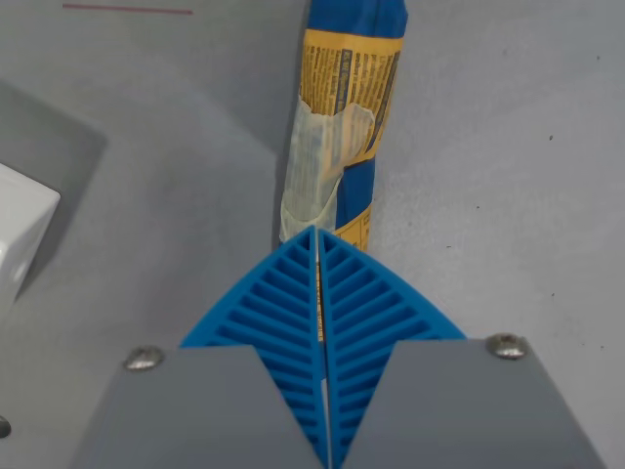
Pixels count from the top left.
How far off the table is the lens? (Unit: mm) The camera is at 223 mm.
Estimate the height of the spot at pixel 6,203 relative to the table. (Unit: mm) It's 23 mm up.
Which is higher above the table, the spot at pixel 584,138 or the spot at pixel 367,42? The spot at pixel 367,42 is higher.
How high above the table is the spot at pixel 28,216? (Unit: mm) Its height is 24 mm.
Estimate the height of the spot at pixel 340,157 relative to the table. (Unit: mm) Its height is 46 mm.
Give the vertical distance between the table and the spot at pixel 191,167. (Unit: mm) It's 0 mm up.
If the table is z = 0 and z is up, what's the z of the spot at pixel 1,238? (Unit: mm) It's 43 mm up.
